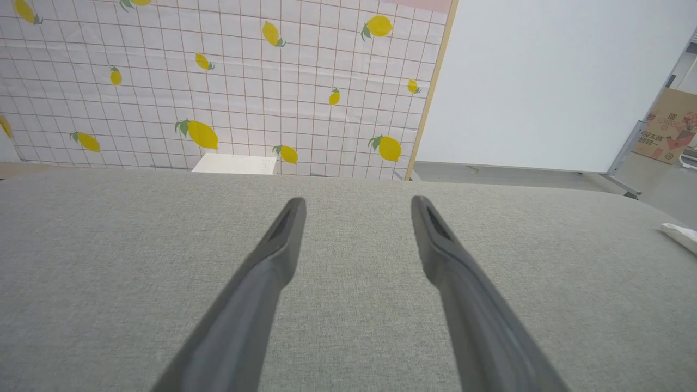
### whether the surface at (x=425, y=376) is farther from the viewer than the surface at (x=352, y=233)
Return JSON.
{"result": false}

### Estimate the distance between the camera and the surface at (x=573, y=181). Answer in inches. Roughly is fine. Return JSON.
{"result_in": 53}

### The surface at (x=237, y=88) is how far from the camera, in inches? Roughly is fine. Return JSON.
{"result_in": 29}

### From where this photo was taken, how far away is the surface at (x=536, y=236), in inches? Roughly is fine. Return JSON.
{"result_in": 12}

